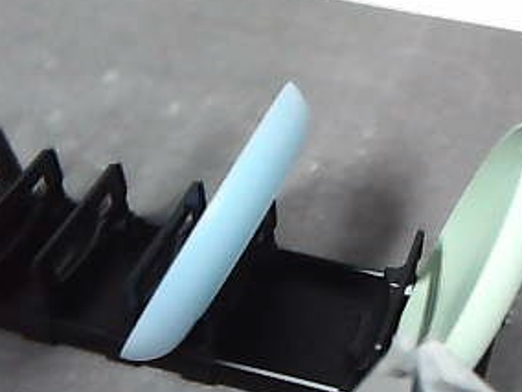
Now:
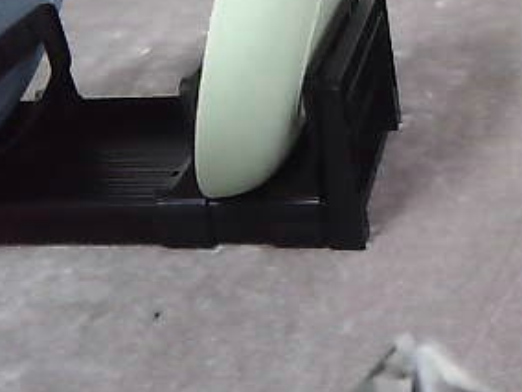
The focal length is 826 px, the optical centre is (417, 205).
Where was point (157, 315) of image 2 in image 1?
out of view
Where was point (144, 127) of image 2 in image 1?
[319, 281]
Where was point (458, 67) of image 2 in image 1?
out of view
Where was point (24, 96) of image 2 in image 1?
hidden
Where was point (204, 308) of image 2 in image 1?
out of view
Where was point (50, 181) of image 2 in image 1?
[255, 328]
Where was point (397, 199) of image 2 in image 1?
out of view
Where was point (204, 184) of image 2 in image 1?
out of view
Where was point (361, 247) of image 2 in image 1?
out of view
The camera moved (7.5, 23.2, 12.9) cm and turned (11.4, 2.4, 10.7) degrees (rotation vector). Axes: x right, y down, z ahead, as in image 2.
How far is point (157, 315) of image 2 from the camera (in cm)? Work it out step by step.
Same point in image 1: out of view, so can't triangulate
Depth ≈ 33.5 cm
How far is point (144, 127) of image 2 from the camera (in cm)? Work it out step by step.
Same point in image 1: (319, 281)
Lens distortion: small
Without the rotation = (319, 281) rotated by (-11.4, -2.4, -10.7) degrees = (311, 474)
Disparity in y = 474 - 127 = 347 px
Pixels from centre = 474 - 205 = 269 px
Depth = (focal length × move down - pixels from centre × move ahead) / disparity = (826 × 23.2 - 269 × 12.9) / 347 = (19163.2 - 3470.1) / 347 = 15693.1 / 347 = 45.2 cm
